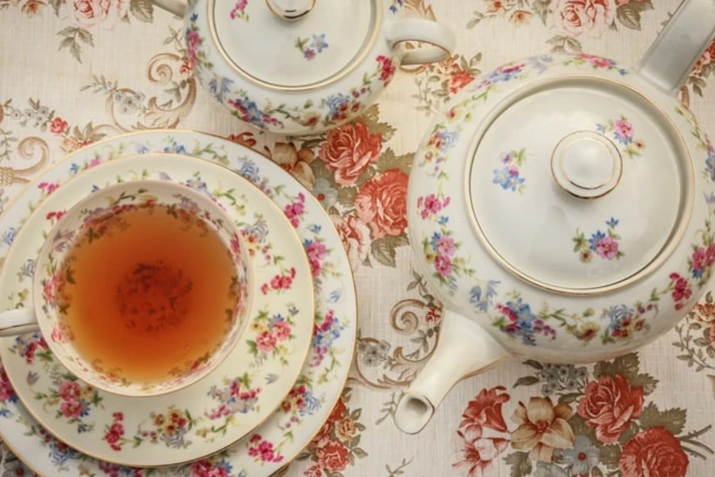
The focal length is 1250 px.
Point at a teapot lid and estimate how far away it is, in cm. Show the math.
Pixel: (580, 184)
Opposite edges: (468, 170), (692, 199)
Apparent span = √((692 - 468)² + (199 - 170)²) = 226 px
Actual span ≈ 10.5 cm
Distance from the camera = focal length × actual span / apparent span = 1250 × 10.5 / 226 = 58.1 cm
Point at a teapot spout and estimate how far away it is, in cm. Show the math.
Pixel: (447, 369)
Opposite edges: (400, 428), (481, 327)
Apparent span = √((481 - 400)² + (428 - 327)²) = 129 px
Actual span ≈ 6.1 cm
Distance from the camera = focal length × actual span / apparent span = 1250 × 6.1 / 129 = 59.1 cm
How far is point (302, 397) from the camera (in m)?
0.703
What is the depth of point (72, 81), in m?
0.744
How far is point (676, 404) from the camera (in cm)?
73.6
